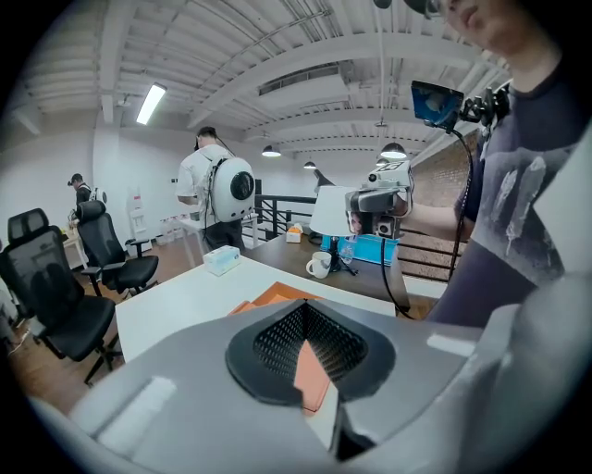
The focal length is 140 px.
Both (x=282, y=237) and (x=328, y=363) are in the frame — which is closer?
(x=328, y=363)

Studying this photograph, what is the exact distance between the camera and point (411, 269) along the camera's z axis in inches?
61.29

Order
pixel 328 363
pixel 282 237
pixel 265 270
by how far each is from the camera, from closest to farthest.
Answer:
pixel 328 363 → pixel 265 270 → pixel 282 237

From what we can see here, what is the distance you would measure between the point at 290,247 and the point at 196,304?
0.585 meters

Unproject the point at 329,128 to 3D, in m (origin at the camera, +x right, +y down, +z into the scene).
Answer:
(0.877, -2.997, 3.299)

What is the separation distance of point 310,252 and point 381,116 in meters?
3.181

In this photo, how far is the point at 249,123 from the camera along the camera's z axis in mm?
3212

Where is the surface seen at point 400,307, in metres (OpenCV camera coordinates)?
(0.364, 0.259, 0.397)

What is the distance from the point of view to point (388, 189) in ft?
0.734

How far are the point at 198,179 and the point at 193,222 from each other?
674mm

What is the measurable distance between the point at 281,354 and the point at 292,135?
5011 millimetres

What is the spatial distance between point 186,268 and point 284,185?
4.518 m

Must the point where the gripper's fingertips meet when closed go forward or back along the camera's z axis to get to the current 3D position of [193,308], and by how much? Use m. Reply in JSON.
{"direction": "forward", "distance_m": 0.241}

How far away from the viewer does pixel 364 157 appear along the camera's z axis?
426.4 centimetres

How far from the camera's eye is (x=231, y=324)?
0.223ft

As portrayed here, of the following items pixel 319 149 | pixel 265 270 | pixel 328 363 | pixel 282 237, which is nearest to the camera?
pixel 328 363

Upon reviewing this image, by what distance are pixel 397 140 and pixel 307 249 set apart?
4.795m

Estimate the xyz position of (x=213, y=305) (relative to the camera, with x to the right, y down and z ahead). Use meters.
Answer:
(-0.275, 0.226, 0.383)

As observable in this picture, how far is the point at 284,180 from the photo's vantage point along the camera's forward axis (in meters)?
5.295

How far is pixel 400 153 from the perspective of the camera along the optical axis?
2.041 metres

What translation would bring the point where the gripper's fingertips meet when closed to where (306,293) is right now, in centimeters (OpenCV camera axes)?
(1.9, 13.3, 31.9)

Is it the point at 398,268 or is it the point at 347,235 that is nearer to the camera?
the point at 347,235

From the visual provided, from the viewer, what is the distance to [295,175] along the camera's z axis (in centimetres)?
532.3

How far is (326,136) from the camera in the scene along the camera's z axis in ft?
12.757

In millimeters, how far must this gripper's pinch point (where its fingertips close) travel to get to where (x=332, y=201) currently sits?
466

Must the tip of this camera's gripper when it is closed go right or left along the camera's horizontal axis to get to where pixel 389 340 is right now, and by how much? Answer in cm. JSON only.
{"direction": "right", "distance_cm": 3.6}

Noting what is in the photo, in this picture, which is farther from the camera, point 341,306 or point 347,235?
point 347,235
